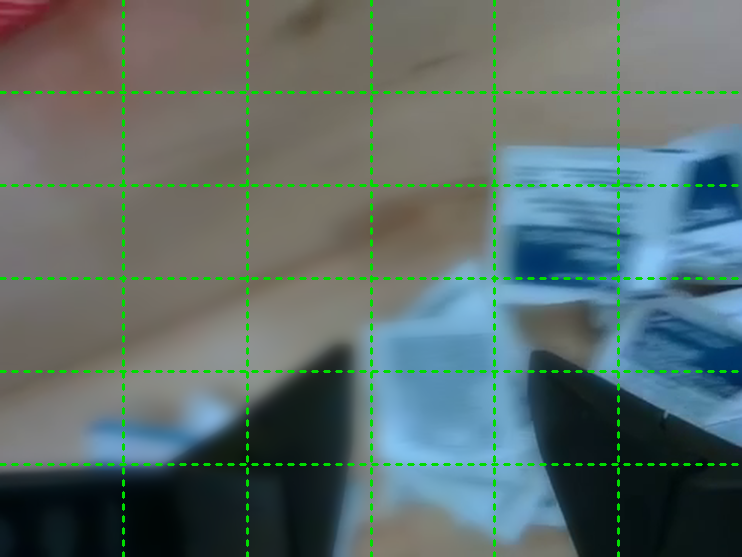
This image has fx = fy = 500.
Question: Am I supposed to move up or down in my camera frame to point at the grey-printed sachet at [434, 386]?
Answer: Down

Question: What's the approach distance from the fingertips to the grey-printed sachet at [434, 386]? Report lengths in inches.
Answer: Roughly 1.5 inches

